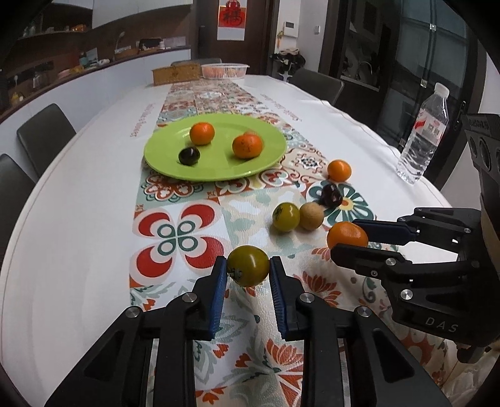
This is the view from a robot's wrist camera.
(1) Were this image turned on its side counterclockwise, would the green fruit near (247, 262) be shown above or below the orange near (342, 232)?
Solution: below
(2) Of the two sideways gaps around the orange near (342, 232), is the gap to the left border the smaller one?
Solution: no
